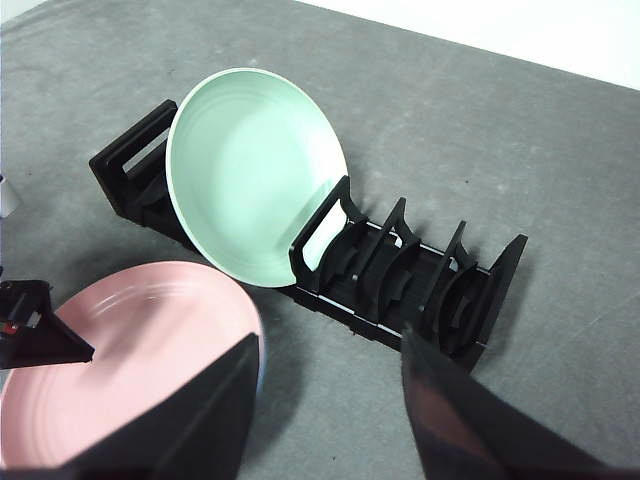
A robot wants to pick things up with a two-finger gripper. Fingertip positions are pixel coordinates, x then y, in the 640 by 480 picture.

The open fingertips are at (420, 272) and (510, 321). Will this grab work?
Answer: Yes

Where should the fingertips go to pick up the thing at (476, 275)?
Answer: [[422, 272], [510, 312]]

